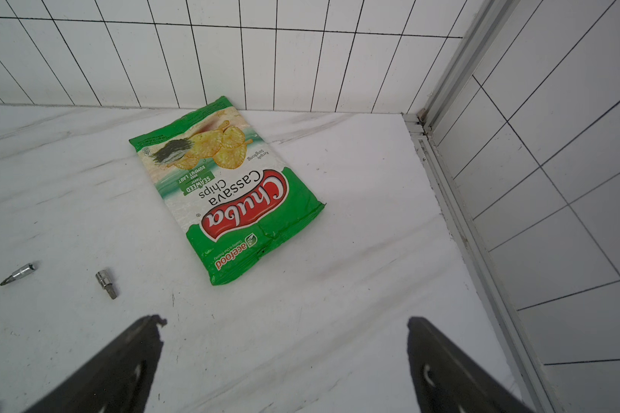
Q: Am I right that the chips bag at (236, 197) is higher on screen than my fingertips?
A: yes
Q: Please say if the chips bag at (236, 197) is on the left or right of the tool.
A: left
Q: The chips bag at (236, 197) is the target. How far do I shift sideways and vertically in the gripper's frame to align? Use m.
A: 0.074 m left / 0.094 m down
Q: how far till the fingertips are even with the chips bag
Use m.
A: roughly 0.264 m
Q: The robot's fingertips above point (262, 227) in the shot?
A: no
